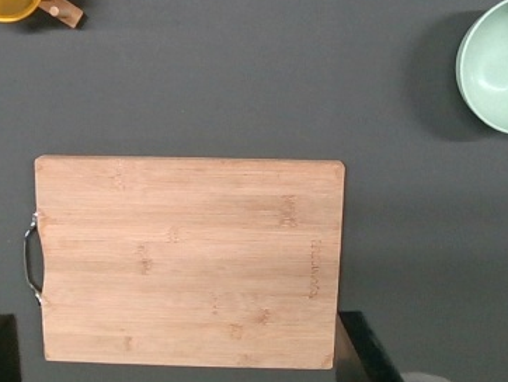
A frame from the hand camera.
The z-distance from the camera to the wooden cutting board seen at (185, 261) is sixty centimetres.
